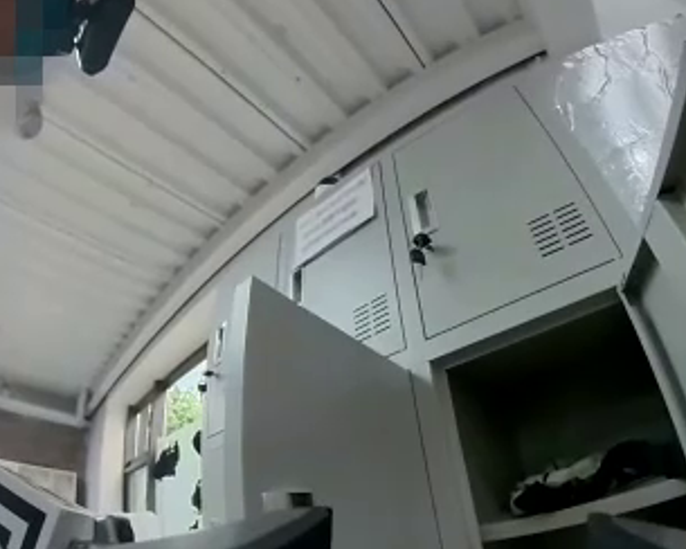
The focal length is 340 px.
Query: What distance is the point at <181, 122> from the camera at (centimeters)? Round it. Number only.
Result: 172
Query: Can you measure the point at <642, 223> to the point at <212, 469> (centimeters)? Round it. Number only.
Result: 86
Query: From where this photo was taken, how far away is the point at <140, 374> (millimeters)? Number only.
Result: 3055
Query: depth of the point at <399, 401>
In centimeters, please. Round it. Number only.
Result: 36
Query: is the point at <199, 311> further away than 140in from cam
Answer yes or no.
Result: no
